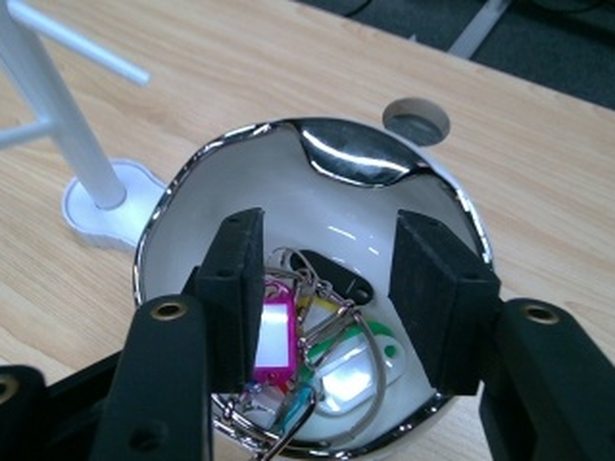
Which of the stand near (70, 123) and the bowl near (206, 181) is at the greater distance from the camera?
the stand
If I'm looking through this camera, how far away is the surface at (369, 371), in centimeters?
18 cm
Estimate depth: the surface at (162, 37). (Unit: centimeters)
36 cm
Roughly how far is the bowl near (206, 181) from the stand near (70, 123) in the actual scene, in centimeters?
9 cm
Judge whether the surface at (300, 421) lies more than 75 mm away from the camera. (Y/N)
Y
